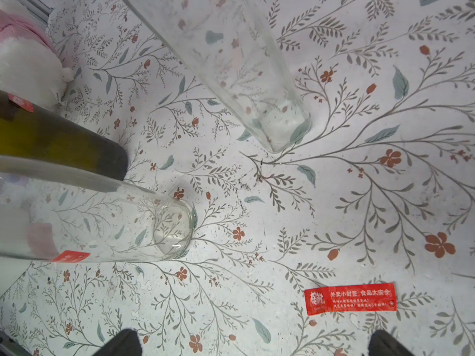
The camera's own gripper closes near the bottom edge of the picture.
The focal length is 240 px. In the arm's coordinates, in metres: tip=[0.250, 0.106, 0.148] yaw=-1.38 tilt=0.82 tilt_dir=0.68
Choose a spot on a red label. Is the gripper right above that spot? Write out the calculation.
Red label: at (350, 299)
Going straight down, the gripper lands at: (323, 304)
Gap right in the picture ≈ 0.022 m
Gap up in the picture ≈ 0.004 m
Picture right, in the arm's axes = (cos(yaw), sin(yaw)) = (cos(-1.38), sin(-1.38)) = (0.190, -0.982)
Picture up, in the arm's axes = (-sin(yaw), cos(yaw)) = (0.982, 0.190)
Move = gap right × picture right + gap up × picture up = 0.022 × (0.190, -0.982) + 0.004 × (0.982, 0.190) = (0.008, -0.021) m
Target = tip + move = (0.250, 0.106) + (0.008, -0.021) = (0.258, 0.085) m
Length of the move = √(0.008² + (-0.021)²) = 0.022 m
Lined up (within 0.02 m)? 0.022 ≥ 0.02, so no
